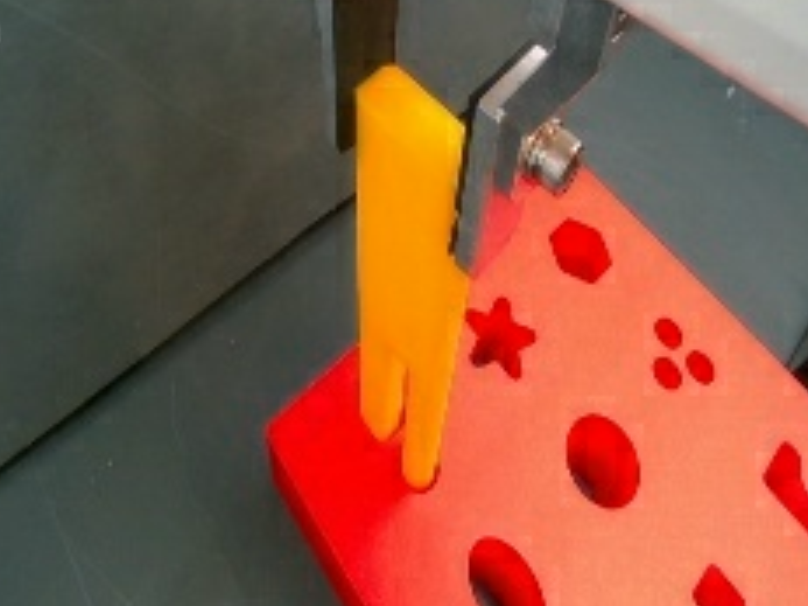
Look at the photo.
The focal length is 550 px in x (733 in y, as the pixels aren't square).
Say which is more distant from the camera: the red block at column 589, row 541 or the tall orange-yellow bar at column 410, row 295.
red block
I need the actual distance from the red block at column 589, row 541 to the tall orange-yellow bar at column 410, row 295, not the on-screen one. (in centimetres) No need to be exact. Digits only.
14
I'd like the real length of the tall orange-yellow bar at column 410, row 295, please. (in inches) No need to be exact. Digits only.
6
